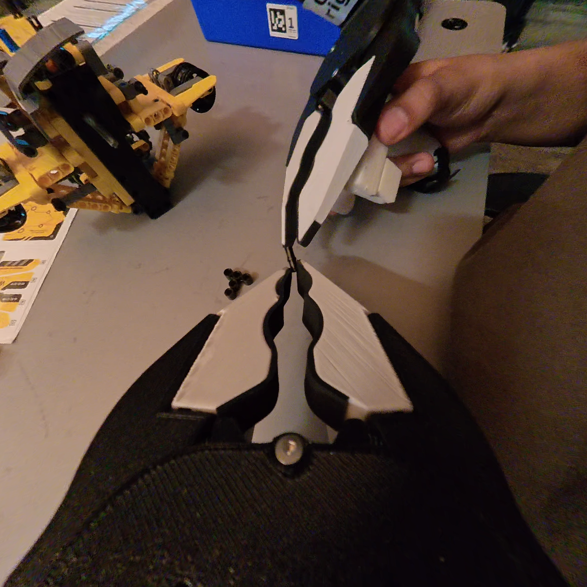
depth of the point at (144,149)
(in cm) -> 24.8 centimetres.
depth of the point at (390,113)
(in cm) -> 13.8 centimetres.
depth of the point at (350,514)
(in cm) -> 4.3 centimetres.
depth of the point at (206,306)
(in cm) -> 19.7 centimetres.
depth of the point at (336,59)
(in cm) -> 16.1 centimetres.
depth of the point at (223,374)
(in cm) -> 7.3 centimetres.
